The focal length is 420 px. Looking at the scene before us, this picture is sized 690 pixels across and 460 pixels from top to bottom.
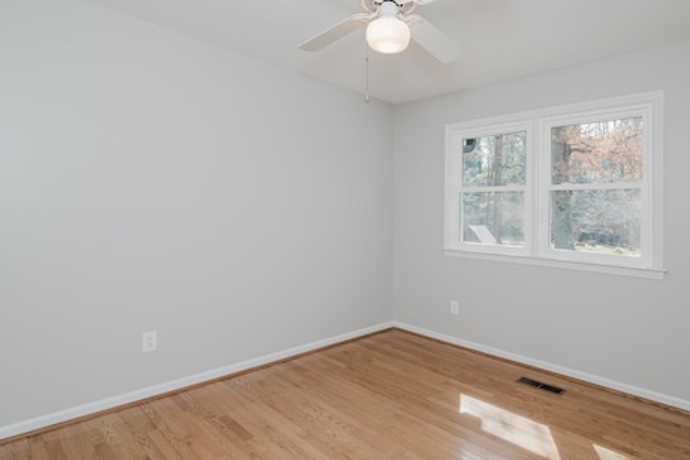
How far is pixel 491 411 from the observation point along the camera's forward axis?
8.81 feet

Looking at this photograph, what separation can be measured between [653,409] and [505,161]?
7.44 feet

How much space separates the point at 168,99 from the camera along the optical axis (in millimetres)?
3088

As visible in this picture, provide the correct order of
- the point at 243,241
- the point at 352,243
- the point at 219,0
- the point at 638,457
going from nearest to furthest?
the point at 638,457 → the point at 219,0 → the point at 243,241 → the point at 352,243

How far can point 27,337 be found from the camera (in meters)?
2.60

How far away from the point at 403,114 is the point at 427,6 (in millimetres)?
2149

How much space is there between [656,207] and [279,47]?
298 centimetres

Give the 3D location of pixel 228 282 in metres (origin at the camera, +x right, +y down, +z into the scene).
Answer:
(-0.91, 0.42, 3.41)

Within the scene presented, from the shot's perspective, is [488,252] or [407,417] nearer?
[407,417]

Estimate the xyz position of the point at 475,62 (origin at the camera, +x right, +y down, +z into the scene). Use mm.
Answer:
(1042, -1324, 3235)

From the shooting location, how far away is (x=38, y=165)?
103 inches

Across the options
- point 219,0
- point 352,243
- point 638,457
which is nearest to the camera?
point 638,457

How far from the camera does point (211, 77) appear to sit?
3.28 m

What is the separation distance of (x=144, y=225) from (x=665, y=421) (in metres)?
3.69

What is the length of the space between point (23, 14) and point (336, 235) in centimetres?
266

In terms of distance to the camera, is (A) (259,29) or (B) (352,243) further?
(B) (352,243)

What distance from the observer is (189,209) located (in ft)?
10.5

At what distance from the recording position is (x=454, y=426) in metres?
2.51

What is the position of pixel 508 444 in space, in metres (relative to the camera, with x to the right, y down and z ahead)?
(0.94, 1.23, 2.28)

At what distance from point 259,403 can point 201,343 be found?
713mm

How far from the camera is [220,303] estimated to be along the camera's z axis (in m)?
3.37

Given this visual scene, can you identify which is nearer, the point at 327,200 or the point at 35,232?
the point at 35,232

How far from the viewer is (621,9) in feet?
7.63
